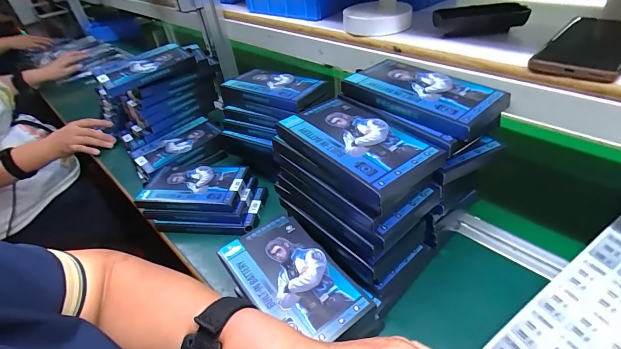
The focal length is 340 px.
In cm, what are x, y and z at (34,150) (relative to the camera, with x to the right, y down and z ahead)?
(-59.5, -5.2, 72.5)

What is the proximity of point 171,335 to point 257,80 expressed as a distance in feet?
1.437

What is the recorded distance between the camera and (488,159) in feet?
1.898

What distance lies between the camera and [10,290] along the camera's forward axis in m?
0.221

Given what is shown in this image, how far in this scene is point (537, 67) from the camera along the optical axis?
1.135ft

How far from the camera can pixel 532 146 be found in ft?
1.783

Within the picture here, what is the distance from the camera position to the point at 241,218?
0.517 m

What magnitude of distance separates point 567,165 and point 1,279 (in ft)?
2.292

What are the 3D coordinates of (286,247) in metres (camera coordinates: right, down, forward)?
(-0.028, 0.085, 0.389)

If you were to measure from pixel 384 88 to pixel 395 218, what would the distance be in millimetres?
157

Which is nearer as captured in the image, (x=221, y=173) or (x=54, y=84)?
(x=221, y=173)

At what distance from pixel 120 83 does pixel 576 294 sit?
0.721 metres

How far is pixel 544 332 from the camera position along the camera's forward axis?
0.343 meters

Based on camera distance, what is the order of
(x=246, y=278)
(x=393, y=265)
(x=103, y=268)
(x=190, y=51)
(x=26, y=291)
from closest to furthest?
(x=26, y=291) → (x=103, y=268) → (x=246, y=278) → (x=393, y=265) → (x=190, y=51)

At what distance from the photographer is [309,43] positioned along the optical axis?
1.851ft

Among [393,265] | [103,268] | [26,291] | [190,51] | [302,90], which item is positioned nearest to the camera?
[26,291]

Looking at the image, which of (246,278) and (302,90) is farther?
(302,90)

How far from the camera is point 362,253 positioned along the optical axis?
37.2 centimetres

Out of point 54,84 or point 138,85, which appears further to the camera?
point 54,84

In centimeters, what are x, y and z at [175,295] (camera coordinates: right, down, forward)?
(-11.4, 10.2, 28.5)

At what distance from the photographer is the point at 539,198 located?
58.5 cm

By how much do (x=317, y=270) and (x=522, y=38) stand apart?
393 millimetres

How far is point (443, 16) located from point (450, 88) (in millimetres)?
126
